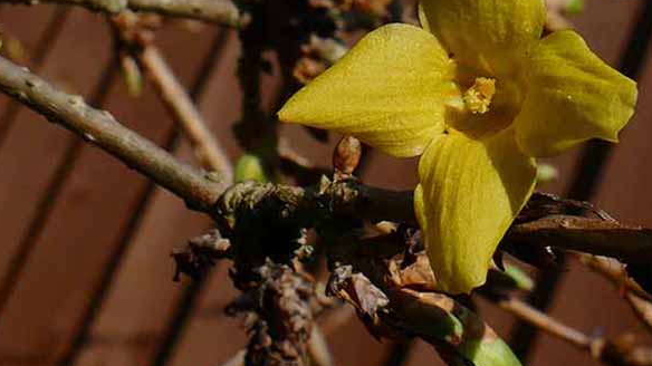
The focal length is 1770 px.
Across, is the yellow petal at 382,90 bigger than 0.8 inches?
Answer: No
